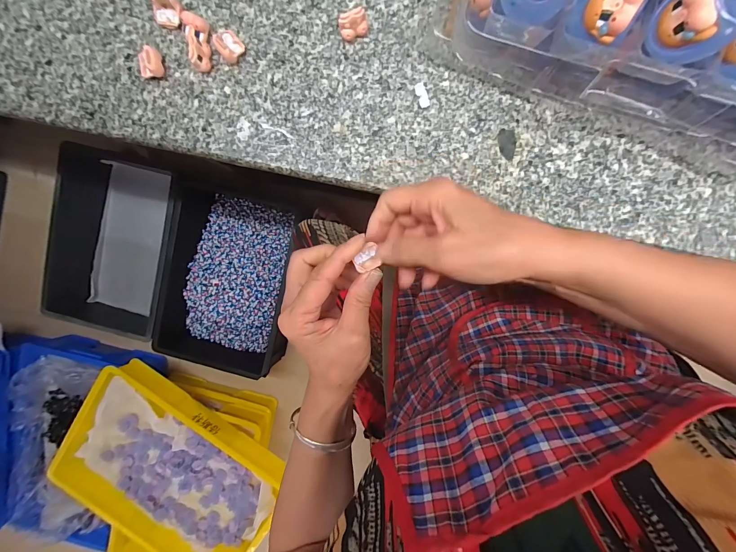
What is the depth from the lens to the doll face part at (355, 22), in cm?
26.4
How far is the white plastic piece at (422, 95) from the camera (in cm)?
27.2
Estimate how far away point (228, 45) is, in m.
0.27
